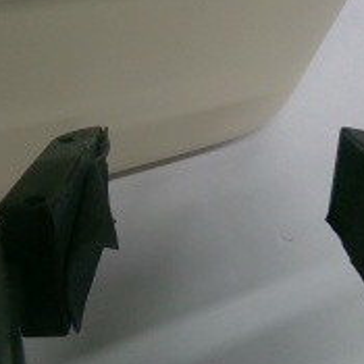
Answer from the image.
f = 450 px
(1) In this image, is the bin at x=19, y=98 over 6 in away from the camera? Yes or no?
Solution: no
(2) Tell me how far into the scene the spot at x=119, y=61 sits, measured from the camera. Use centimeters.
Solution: 10.0 cm
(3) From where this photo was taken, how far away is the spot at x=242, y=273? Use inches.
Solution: 5.7 in
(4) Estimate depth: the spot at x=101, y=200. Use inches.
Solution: 3.9 in
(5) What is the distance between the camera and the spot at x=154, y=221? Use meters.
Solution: 0.150 m
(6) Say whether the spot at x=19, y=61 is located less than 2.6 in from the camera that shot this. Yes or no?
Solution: no
